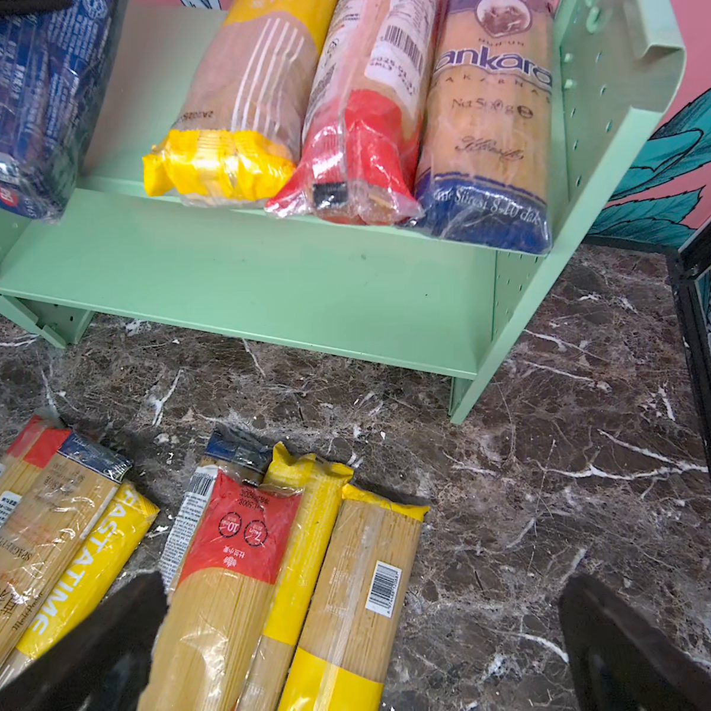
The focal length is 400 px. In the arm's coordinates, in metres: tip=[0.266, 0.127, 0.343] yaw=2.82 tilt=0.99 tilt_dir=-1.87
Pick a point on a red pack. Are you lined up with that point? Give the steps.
Red pack: at (351, 183)
Going straight down, the gripper lands at: (364, 608)
Offset right in the picture ~ -0.004 m
Offset up in the picture ~ 0.160 m
Picture right, in the arm's axes = (cos(yaw), sin(yaw)) = (cos(2.82), sin(2.82)) = (-0.949, 0.316)
Picture up, in the arm's axes = (-sin(yaw), cos(yaw)) = (-0.316, -0.949)
Move = offset right * picture right + offset up * picture up = -0.004 * (-0.949, 0.316) + 0.160 * (-0.316, -0.949) = (-0.047, -0.153) m
Target = tip + move = (0.266, 0.127) + (-0.047, -0.153) = (0.219, -0.026) m
Length of the move = sqrt((-0.047)**2 + (-0.153)**2) = 0.160 m
Lined up (within 0.02 m)? 0.160 >= 0.02, so no
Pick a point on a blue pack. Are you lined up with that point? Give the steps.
Blue pack: at (11, 80)
Going straight down, the gripper lands at: (364, 608)
Offset right in the picture ~ -0.169 m
Offset up in the picture ~ 0.208 m
Picture right, in the arm's axes = (cos(yaw), sin(yaw)) = (cos(2.82), sin(2.82)) = (-0.949, 0.316)
Picture up, in the arm's axes = (-sin(yaw), cos(yaw)) = (-0.316, -0.949)
Move = offset right * picture right + offset up * picture up = -0.169 * (-0.949, 0.316) + 0.208 * (-0.316, -0.949) = (0.095, -0.251) m
Target = tip + move = (0.266, 0.127) + (0.095, -0.251) = (0.361, -0.124) m
Length of the move = sqrt(0.095**2 + (-0.251)**2) = 0.268 m
Lined up (within 0.02 m)? 0.268 >= 0.02, so no
